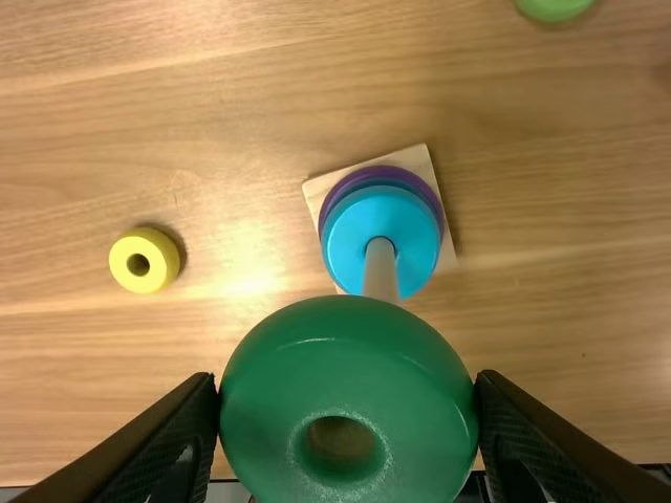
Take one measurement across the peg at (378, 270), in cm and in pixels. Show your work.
Physical size: about 1.3 cm
Edge pixels: (365, 270), (395, 270)
Size in pixels = 395 - 365 = 30 px
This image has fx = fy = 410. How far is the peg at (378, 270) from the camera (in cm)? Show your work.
Distance = focal length * physical size / size in pixels = 410 * 1.3 / 30 = 17.8 cm
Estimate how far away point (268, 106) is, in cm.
27.3
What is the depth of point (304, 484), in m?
0.088
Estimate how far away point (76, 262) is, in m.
0.317
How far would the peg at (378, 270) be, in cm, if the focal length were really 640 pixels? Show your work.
Distance = focal length * physical size / size in pixels = 640 * 1.3 / 30 = 27.7 cm
